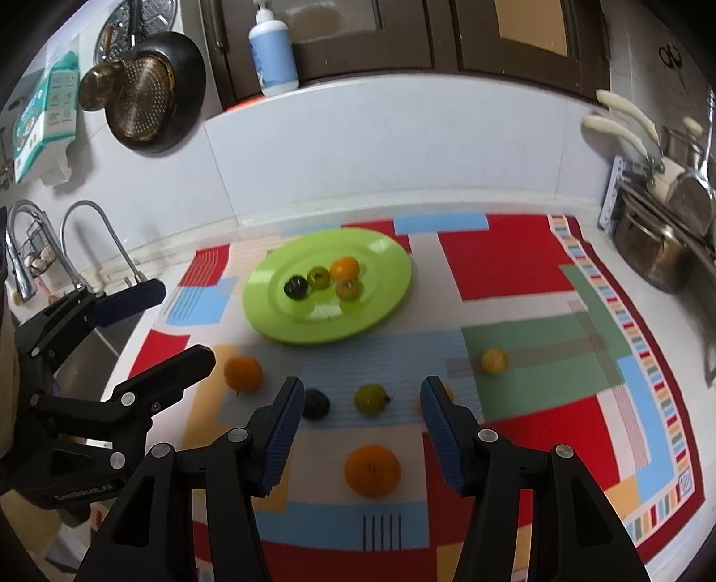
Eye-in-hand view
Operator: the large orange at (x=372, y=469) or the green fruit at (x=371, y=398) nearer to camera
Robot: large orange
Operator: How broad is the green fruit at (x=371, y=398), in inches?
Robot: 1.2
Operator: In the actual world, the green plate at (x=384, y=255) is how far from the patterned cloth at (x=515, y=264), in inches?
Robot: 7.3
